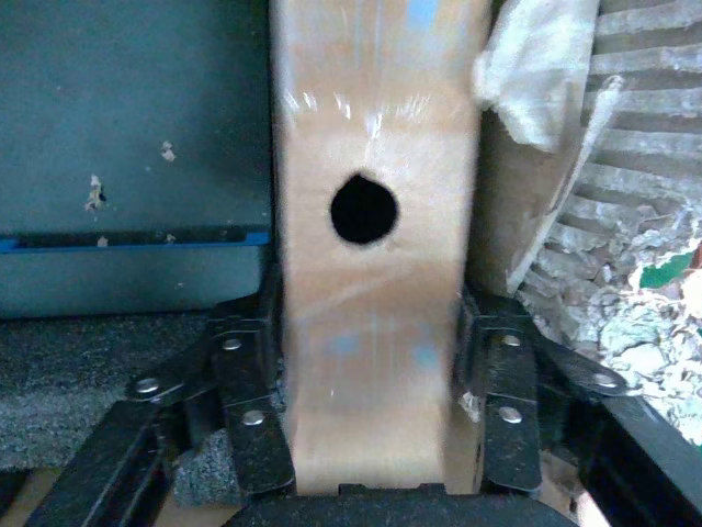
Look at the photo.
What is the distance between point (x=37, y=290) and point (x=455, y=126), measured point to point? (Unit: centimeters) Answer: 22.6
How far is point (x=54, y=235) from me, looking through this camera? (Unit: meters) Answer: 0.239
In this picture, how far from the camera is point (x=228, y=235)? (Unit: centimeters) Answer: 25.8
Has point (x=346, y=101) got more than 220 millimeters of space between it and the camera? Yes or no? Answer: no
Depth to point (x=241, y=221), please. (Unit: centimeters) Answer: 25.6
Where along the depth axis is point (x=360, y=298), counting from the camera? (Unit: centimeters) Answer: 12.8
